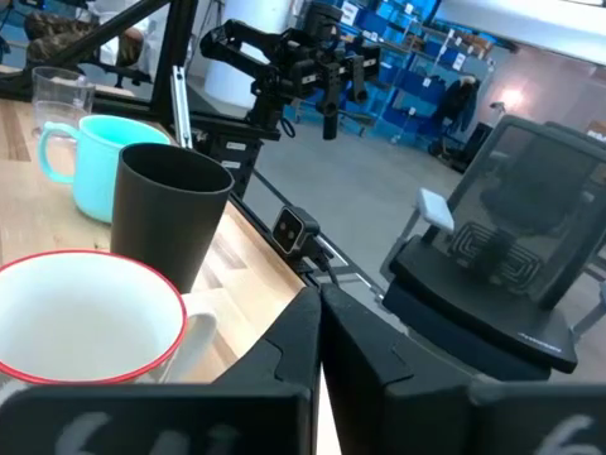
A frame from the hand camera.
Is pixel (x=407, y=86) nearer than 2.5 m to the camera or not?
no
Estimate depth: pixel (x=292, y=374). Answer in m.
0.060
how far away is pixel (x=149, y=145) from the camera in this shot
Answer in m.
0.290
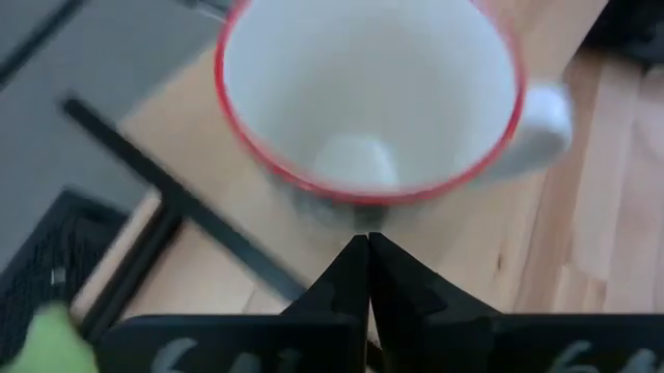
Is pixel (x=106, y=15) nearer than 1 m to the camera or not?
no
Estimate depth: pixel (x=612, y=201). Answer in m.
0.354
how far away is pixel (x=259, y=39) from the camera in this shot
Answer in m.
0.098
